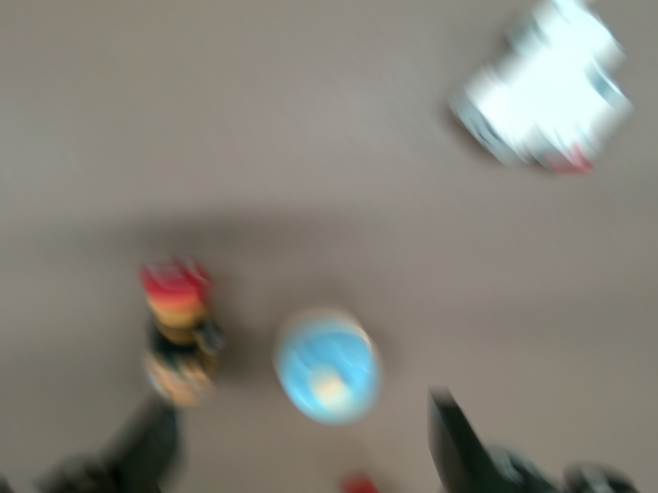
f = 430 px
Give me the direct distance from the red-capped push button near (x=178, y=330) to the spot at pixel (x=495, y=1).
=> ~27.3cm
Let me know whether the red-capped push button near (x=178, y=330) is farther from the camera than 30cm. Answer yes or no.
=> no
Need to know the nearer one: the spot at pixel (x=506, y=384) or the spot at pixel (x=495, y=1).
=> the spot at pixel (x=495, y=1)
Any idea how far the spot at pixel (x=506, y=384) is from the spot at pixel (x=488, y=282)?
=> ~7.4cm
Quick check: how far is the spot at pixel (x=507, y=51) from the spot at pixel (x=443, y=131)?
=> ~6.1cm
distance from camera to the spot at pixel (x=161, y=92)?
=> ~26.0cm
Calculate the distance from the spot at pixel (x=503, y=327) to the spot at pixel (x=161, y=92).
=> ~26.6cm
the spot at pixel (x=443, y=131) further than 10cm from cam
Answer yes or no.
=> yes
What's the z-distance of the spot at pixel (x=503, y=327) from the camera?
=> ~28.8cm
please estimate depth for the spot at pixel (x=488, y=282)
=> ~28.2cm
